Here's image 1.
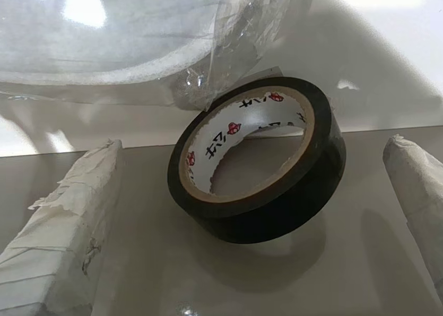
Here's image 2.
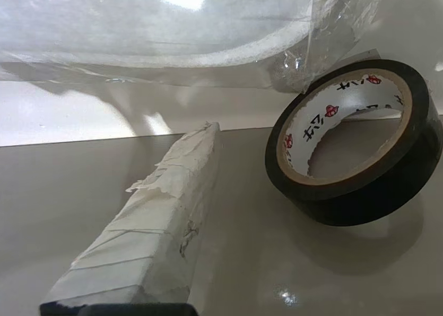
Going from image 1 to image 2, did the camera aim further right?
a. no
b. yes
a.
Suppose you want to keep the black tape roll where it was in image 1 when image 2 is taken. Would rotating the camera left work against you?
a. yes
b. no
a.
